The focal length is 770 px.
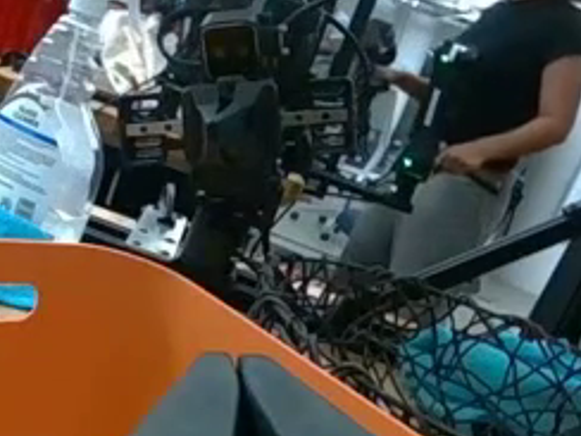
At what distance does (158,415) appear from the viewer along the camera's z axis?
0.267 feet

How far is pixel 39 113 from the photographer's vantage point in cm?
66.4

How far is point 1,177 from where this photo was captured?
66.7 centimetres

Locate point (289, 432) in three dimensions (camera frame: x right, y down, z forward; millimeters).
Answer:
(0, 22, 80)

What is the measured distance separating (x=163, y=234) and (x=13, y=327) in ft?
1.592

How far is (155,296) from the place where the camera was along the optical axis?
15.79 inches

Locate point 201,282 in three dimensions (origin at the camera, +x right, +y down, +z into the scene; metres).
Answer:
(-0.088, 0.062, 0.742)

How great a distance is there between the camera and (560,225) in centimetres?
76.9

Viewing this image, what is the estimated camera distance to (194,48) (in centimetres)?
63.2

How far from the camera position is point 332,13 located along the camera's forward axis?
0.687m

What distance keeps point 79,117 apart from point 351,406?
0.442 metres

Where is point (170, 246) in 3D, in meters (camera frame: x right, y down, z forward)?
(-0.133, 0.031, 0.835)

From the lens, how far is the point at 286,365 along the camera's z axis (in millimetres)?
352

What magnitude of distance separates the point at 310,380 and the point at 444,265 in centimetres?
47.1

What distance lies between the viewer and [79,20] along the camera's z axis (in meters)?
0.667
